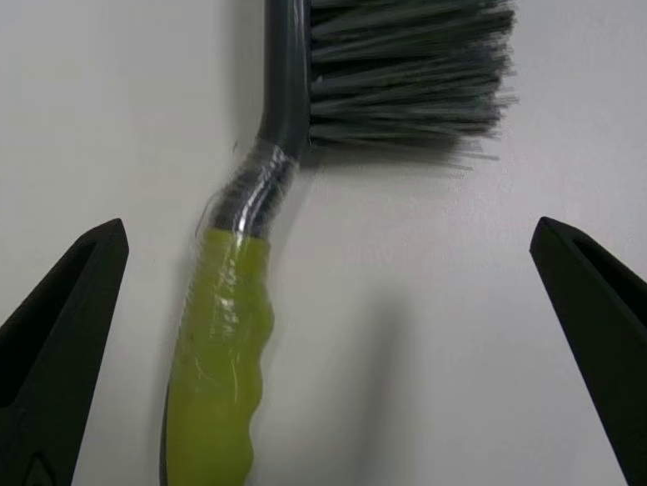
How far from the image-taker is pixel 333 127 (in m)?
0.18

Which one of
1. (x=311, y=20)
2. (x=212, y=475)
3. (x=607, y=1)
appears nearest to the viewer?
(x=212, y=475)

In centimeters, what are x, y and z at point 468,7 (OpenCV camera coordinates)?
(4.4, -7.1, 16.6)

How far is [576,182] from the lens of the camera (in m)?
0.19

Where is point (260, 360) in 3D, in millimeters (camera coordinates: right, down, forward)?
(-20, 36, 164)

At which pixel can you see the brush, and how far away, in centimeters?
(221,370), 15.3 centimeters

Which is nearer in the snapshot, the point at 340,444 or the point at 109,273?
the point at 109,273

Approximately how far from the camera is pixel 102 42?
0.632 ft

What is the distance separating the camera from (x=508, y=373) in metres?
0.18

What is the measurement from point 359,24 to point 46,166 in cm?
11.9

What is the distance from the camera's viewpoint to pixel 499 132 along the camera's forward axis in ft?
0.63

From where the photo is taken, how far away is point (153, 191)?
0.19 meters

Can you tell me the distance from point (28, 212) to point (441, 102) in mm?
146

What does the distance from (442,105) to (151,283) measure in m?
0.11

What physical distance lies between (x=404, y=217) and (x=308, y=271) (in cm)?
3.8

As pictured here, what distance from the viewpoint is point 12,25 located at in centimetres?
19.3

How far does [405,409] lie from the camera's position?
0.590 ft

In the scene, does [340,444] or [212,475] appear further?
[340,444]
